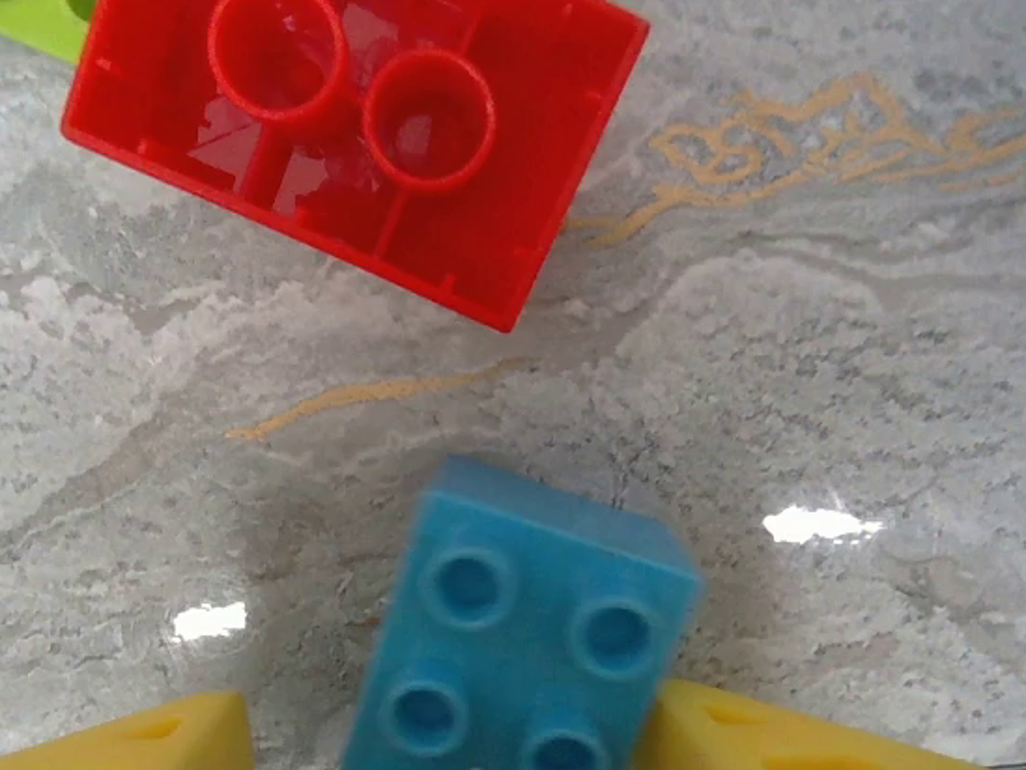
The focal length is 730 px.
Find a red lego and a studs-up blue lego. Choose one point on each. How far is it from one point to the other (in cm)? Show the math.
Red lego: pixel (413, 135), depth ≈ 7.8 cm
Studs-up blue lego: pixel (541, 608), depth ≈ 7.9 cm
Offset across the image ≈ 5.3 cm
Depth offset = 7.9 - 7.8 = 0.1 cm
Total distance = √(offset across the image² + depth offset²) = √(5.3² + 0.1²) = 5.3 cm
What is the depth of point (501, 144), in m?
0.073
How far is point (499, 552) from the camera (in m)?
0.077
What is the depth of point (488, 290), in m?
0.075
